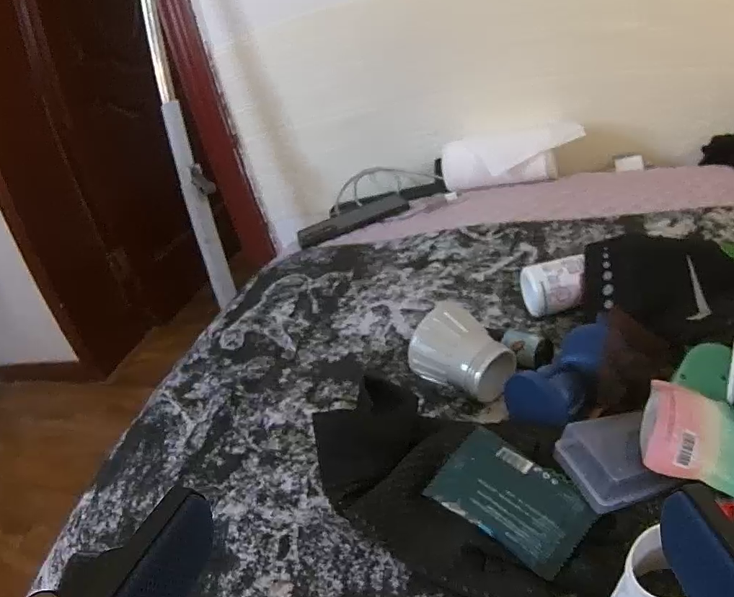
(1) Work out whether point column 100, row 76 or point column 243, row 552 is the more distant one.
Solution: Point column 100, row 76
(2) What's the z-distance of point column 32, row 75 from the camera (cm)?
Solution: 134cm
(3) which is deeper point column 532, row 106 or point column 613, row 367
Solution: Point column 532, row 106
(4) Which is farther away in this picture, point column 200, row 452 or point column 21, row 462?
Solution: Point column 21, row 462
